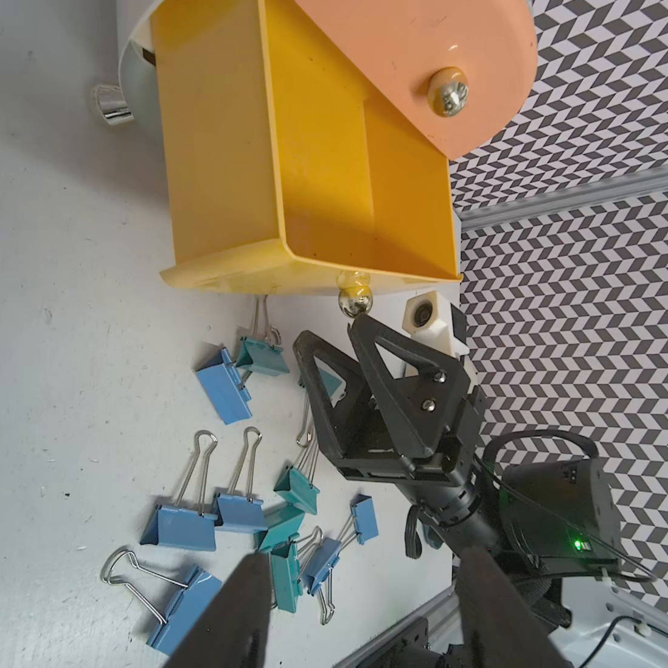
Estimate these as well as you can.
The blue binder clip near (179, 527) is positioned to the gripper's left.
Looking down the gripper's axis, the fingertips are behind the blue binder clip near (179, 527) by 13.9 cm.
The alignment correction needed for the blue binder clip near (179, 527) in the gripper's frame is 11.9 cm left and 16.4 cm down.
